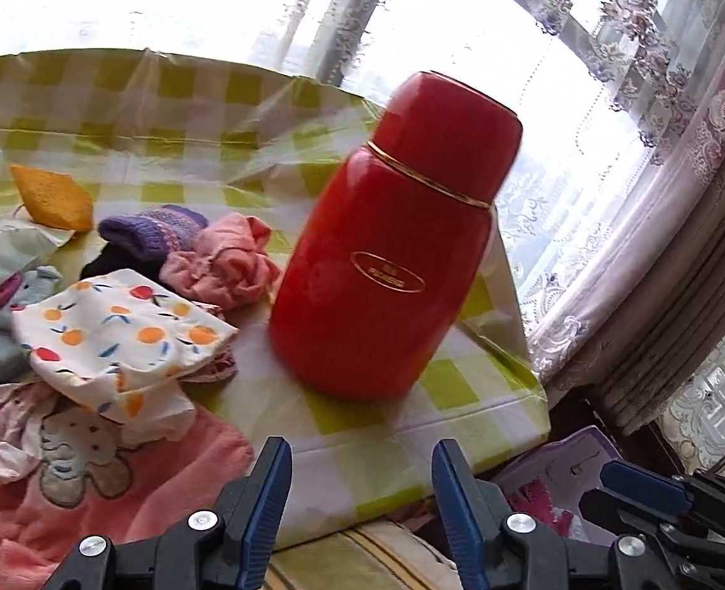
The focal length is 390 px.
Query: Point to a crumpled pink garment.
Result: [222, 263]
Query: Is a pink towel visible?
Result: yes
Query: closest to cam between the point at [238, 583] and the red flask @ [398, 237]?
Result: point at [238, 583]
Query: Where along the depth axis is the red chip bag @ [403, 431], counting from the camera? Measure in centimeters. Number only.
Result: can't see any red chip bag
Query: Is there a checked tablecloth in this image?
Result: yes
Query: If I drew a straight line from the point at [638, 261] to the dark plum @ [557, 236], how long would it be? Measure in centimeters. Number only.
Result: not in view
